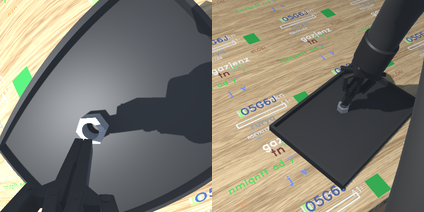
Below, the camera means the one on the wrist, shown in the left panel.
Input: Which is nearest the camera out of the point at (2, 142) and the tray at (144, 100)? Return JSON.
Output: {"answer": "tray at (144, 100)"}
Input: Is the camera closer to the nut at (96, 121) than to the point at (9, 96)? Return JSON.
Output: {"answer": true}
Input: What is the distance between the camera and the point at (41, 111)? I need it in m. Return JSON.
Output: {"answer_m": 0.157}
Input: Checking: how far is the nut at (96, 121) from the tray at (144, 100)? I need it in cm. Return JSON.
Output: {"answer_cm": 4.7}
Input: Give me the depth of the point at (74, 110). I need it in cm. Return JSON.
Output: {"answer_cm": 14.5}
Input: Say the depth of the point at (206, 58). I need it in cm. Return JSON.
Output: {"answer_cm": 10.3}
